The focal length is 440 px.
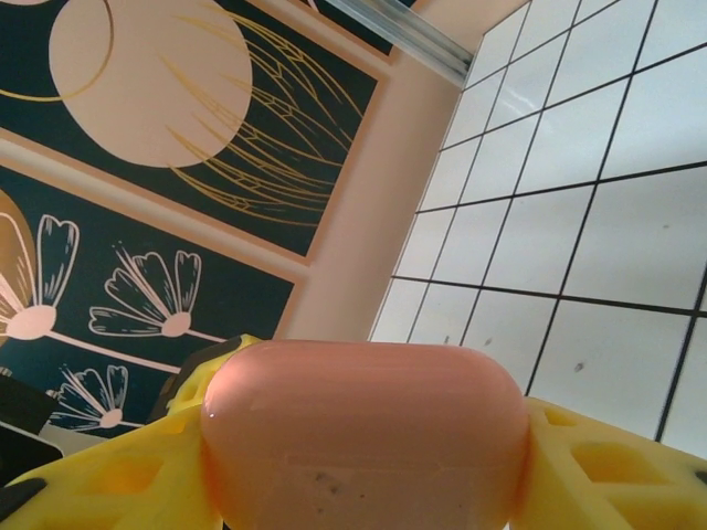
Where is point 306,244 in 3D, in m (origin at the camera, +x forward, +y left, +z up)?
(0.667, 0.071, 0.038)

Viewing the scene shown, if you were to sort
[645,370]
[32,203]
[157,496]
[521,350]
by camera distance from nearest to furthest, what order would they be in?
[157,496], [645,370], [521,350], [32,203]

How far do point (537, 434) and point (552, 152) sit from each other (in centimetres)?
40.5

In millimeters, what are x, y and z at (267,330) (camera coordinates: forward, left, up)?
(651, 127, -91)

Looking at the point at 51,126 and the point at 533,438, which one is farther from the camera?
the point at 51,126

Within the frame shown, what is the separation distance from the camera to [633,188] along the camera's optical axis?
0.32 m

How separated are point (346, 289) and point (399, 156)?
235 mm

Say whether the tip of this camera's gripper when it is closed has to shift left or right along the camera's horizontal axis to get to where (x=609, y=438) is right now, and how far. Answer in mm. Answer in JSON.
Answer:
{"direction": "right", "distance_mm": 40}

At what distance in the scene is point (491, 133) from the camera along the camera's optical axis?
53.6 centimetres

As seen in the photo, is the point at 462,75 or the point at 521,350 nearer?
the point at 521,350

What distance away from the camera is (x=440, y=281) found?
1.675ft

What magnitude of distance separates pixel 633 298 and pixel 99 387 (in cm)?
61.5

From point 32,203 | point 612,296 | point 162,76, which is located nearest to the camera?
point 612,296

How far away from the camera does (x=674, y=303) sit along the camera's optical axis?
263 mm

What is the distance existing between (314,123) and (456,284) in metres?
0.35

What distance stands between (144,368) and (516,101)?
0.59 metres

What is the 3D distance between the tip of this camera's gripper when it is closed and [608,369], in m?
0.26

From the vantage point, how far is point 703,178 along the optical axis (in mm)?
276

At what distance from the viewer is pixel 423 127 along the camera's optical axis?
0.73 metres

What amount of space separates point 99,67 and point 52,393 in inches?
16.88

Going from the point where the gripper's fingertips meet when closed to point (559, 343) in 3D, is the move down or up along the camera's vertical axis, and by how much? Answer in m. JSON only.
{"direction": "down", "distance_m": 0.022}

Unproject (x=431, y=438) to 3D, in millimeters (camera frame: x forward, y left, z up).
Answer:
(69, -12, -27)

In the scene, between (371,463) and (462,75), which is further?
(462,75)

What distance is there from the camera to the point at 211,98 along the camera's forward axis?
0.61 metres

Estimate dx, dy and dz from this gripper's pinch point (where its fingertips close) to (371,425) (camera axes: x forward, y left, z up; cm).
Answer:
(-2.3, -0.1, 0.9)

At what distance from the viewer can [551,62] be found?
0.48 m

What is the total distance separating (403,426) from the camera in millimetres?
70
